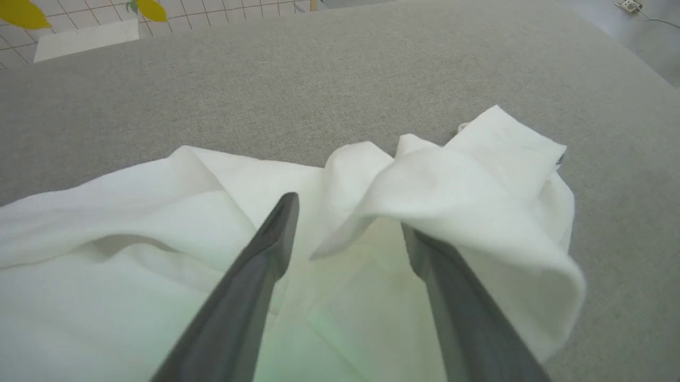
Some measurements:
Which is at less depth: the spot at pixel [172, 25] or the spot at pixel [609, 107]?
spot at pixel [609, 107]

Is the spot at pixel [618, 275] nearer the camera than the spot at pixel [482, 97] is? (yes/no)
yes

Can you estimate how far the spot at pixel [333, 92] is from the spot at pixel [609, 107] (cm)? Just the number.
30.1

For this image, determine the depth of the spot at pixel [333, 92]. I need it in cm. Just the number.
21.9

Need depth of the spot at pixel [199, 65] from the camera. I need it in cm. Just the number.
21.8

